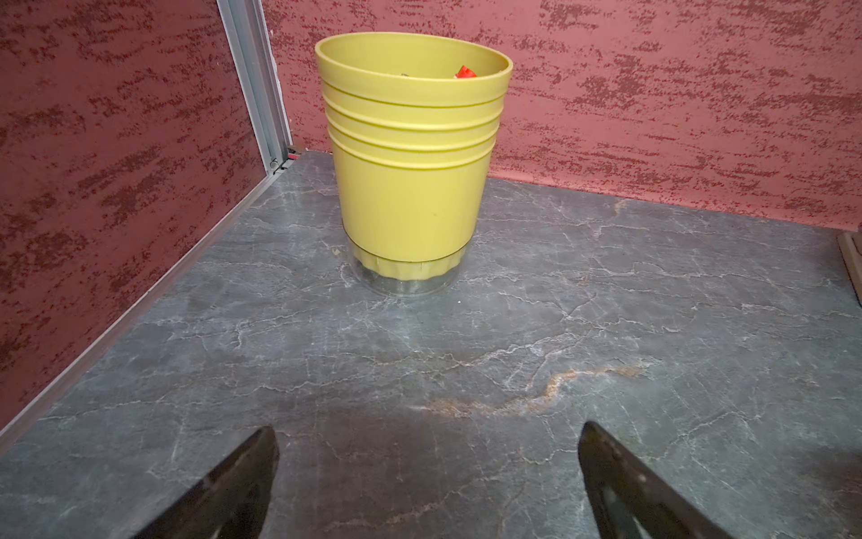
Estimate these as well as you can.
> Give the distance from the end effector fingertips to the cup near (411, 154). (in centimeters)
The cup near (411, 154) is located 12.7cm from the end effector's fingertips.
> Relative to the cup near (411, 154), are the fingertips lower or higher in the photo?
In the photo, the fingertips appear lower than the cup near (411, 154).
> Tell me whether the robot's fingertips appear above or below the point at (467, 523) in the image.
In the image, the robot's fingertips are above the point at (467, 523).
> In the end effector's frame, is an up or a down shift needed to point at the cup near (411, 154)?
To aim directly at the cup near (411, 154), the end effector must shift, in its own frame, up.
